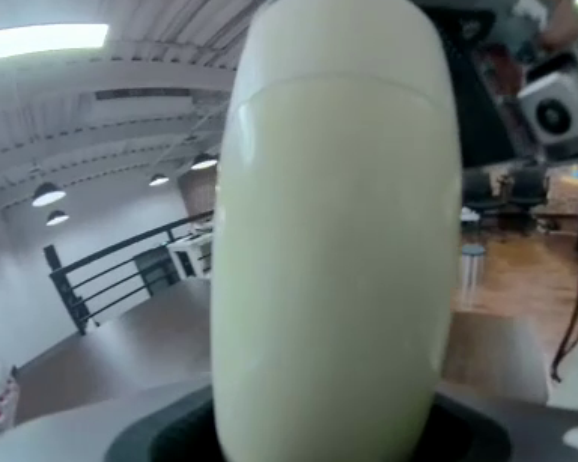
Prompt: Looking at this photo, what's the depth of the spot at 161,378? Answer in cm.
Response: 37.6 centimetres.

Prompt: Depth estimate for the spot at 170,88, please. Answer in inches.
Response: 106.3 inches.

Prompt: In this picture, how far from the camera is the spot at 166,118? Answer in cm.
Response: 390.1 centimetres.

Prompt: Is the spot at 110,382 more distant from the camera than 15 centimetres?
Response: Yes.

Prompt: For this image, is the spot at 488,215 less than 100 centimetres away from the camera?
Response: No.

